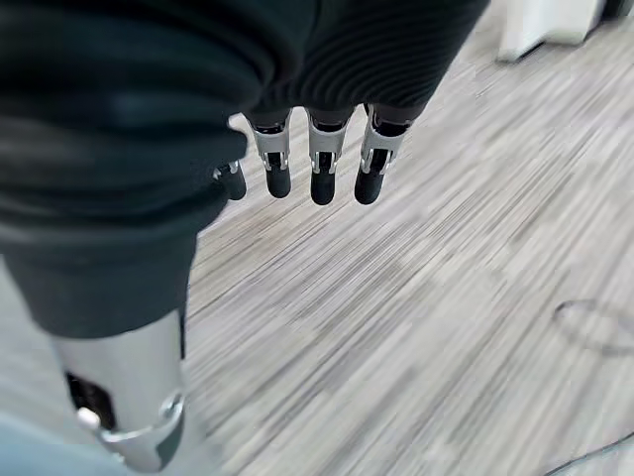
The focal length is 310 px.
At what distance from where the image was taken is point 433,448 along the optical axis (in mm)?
497

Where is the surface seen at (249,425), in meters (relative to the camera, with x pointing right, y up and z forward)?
(-0.093, -0.304, 0.552)

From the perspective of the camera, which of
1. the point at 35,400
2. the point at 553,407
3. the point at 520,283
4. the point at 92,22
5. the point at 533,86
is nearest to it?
the point at 92,22

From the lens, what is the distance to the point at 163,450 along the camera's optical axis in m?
0.071

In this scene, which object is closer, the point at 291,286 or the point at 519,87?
the point at 291,286

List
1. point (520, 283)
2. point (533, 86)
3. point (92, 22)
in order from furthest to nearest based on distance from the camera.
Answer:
1. point (533, 86)
2. point (520, 283)
3. point (92, 22)

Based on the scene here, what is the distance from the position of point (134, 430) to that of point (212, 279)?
2.459 ft

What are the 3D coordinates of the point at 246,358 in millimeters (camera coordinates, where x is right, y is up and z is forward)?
(-113, -213, 633)

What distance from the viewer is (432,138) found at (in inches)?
41.21

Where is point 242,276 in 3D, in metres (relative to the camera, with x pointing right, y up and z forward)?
(-0.149, -0.057, 0.775)

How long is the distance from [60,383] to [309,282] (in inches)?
20.78

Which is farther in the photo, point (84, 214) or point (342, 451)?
point (342, 451)

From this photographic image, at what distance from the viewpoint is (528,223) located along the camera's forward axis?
765 mm

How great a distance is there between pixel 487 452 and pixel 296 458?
0.299m

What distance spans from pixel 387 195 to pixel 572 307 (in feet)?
1.581

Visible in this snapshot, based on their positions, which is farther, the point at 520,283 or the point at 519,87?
the point at 519,87

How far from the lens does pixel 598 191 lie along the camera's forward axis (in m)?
0.803

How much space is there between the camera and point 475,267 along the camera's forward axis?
27.61 inches

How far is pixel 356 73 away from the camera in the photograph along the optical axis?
8.4cm

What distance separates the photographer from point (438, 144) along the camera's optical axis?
1020 mm

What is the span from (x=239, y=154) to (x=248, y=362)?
0.613 meters

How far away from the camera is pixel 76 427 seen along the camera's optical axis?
0.243 metres

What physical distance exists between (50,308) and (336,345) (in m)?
0.612
